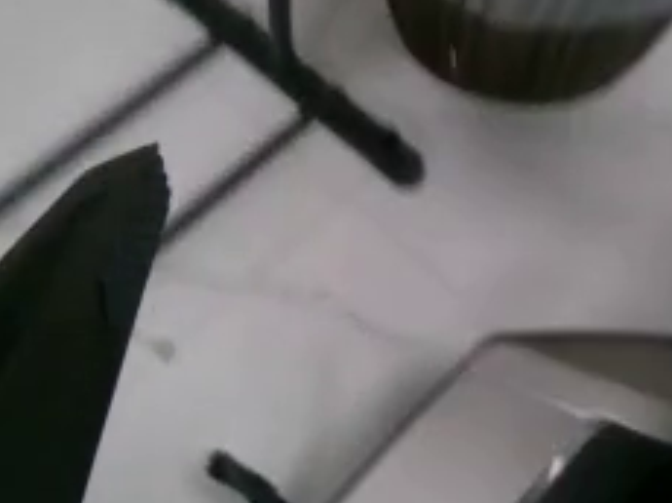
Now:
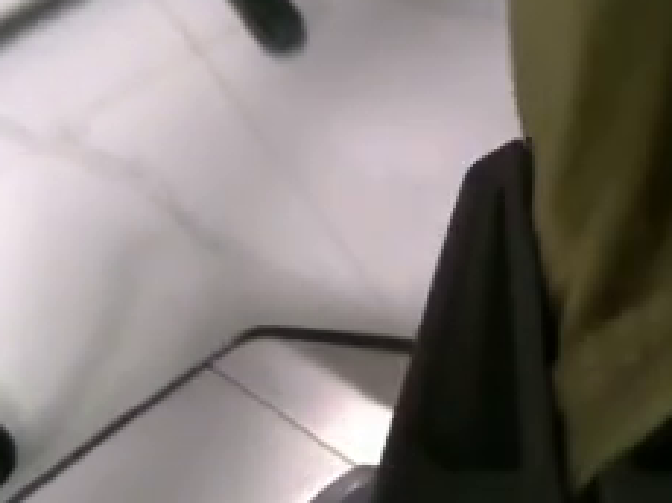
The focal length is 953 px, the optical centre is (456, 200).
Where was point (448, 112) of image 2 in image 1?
[546, 210]
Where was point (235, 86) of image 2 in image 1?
[380, 219]
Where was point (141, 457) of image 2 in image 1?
[436, 437]
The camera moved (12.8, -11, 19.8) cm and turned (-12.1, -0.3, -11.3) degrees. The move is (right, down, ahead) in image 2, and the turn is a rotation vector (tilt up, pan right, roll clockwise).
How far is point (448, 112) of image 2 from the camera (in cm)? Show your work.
Same point in image 1: (546, 210)
Lens distortion: small
Without the rotation = (546, 210) rotated by (12.1, 0.3, 11.3) degrees = (569, 26)
Disparity in x = 569 − 448 = 121 px
Pixels from centre = 569 − 456 = 113 px
Depth = (focal length × move right − pixels from centre × move ahead) / disparity = (953 × 12.8 − 113 × 19.8) / 121 = (12198.4 − 2237.4) / 121 = 9961 / 121 = 82.3 cm
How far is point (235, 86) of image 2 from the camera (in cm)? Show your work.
Same point in image 1: (380, 219)
Lens distortion: small
Without the rotation = (380, 219) rotated by (12.1, 0.3, 11.3) degrees = (401, 2)
Disparity in x = 401 − 235 = 166 px
Pixels from centre = 401 − 456 = -55 px
Depth = (focal length × move right − pixels from centre × move ahead) / disparity = (953 × 12.8 − (-55) × 19.8) / 166 = (12198.4 − (-1089)) / 166 = 13287.4 / 166 = 80.0 cm
